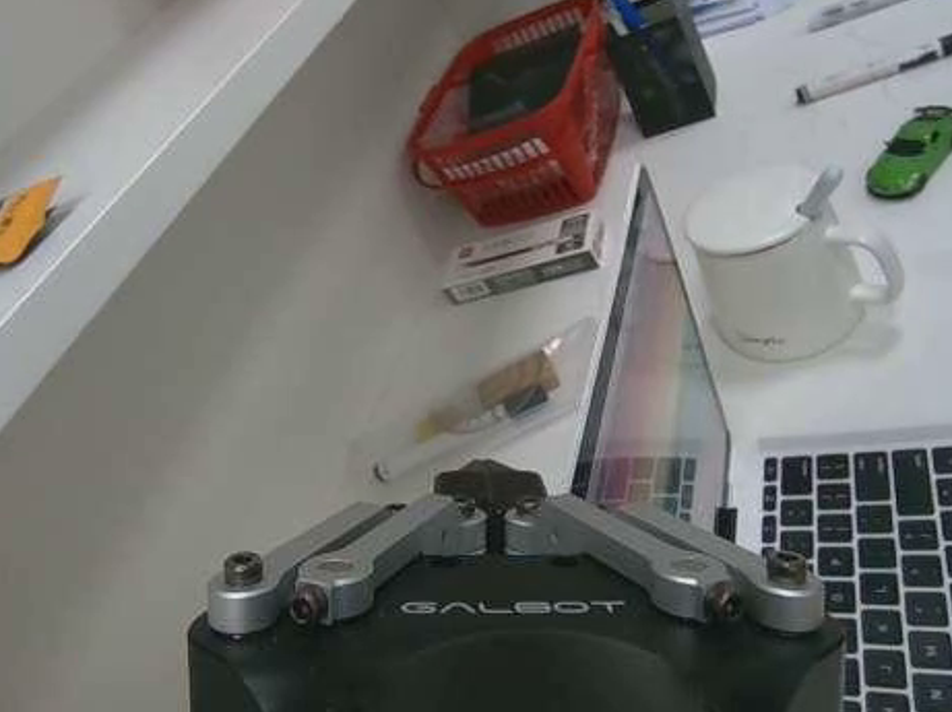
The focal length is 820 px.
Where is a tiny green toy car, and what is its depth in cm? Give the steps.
Position in the image: (926, 141)
Endpoints: (895, 137), (936, 170)
Size in pixels = √((936 - 895)² + (170 - 137)²) = 53 px
True size ≈ 3.8 cm
Depth = focal length × true size / size in pixels = 820 × 3.8 / 53 = 58.8 cm
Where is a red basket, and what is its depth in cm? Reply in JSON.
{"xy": [531, 168], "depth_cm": 73.6}
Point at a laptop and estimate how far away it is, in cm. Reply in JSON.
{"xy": [880, 508], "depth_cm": 40.6}
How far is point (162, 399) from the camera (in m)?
0.521
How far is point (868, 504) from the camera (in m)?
0.412
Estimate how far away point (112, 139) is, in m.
0.305
